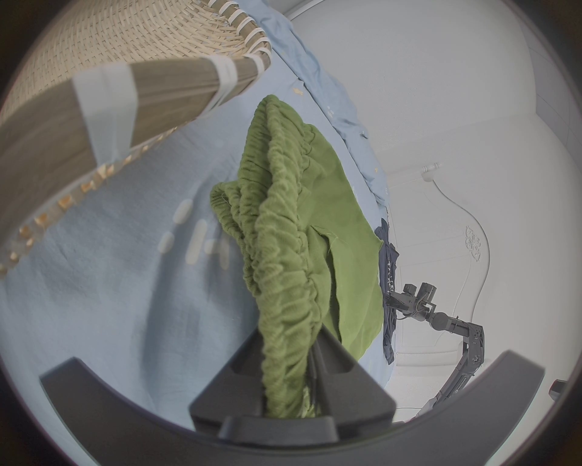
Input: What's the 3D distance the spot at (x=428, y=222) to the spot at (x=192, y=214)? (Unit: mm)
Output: Best guess: 1264 millimetres.
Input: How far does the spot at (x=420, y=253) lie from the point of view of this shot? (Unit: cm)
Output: Close to 82.6 centimetres.
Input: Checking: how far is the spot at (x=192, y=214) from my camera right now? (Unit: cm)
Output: It's roughly 8.7 centimetres from the lens.
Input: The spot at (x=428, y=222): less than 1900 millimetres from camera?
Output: yes
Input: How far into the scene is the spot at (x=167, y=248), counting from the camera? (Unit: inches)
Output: Estimated at 2.9 inches.
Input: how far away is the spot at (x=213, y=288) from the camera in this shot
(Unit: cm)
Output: Looks like 9.0 centimetres.
